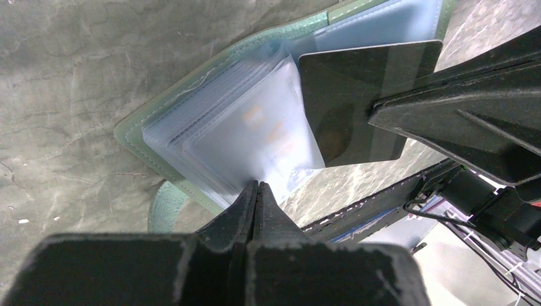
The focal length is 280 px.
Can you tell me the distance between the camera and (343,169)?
0.250 m

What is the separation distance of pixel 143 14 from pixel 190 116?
39 mm

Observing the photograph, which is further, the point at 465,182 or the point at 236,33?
the point at 465,182

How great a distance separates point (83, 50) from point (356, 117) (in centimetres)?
11.8

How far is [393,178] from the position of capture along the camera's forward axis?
13.43 inches

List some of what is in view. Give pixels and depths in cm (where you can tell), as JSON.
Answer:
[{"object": "dark card", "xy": [351, 95], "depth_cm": 12.9}, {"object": "clear sleeve", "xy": [255, 127]}]

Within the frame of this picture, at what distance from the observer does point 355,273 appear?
3.1 centimetres

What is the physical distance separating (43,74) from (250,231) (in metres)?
0.083

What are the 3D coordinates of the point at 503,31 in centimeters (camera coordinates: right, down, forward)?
(21.4, -11.3, 25.0)

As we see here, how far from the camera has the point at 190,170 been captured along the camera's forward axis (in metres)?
0.128

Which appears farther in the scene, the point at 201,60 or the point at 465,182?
the point at 465,182

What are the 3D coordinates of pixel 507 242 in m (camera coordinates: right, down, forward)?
(0.329, 0.122, 0.377)

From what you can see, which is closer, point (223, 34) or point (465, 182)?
point (223, 34)

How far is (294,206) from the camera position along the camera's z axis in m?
0.242

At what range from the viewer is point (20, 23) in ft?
0.256

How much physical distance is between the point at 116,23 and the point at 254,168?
0.086m

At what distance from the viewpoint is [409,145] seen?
0.300 m

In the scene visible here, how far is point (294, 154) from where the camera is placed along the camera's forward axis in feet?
0.508
